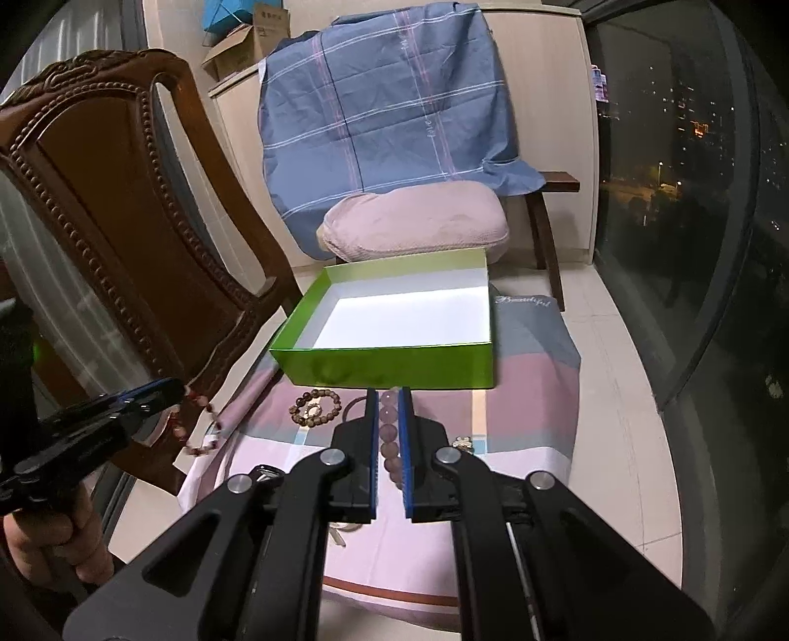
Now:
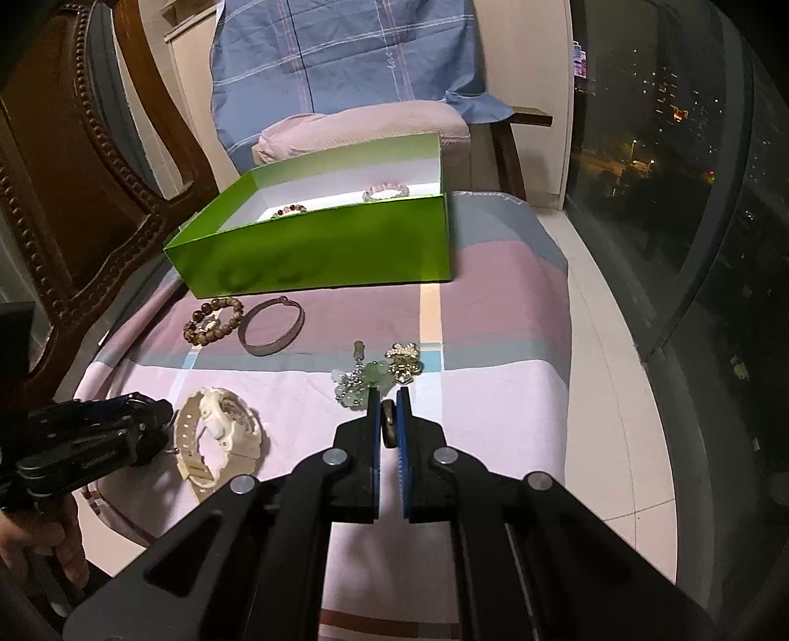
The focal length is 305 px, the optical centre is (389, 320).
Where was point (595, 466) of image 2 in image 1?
[610, 506]
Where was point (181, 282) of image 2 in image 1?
[277, 369]
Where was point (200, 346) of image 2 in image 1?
[308, 427]
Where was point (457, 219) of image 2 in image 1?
[499, 330]
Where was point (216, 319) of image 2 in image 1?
[318, 407]
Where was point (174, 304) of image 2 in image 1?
[273, 387]
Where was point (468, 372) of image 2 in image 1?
[502, 454]
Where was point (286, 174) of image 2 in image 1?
[356, 275]
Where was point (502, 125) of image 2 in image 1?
[535, 195]
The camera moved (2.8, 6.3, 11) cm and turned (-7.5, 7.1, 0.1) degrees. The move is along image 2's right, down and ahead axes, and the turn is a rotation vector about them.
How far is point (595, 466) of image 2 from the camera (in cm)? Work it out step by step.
In image 1: (610, 506)
Lens distortion: too large to triangulate
Estimated depth ≈ 45.4 cm
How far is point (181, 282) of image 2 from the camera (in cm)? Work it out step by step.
In image 1: (277, 369)
Lens distortion: too large to triangulate
Estimated depth ≈ 29.4 cm
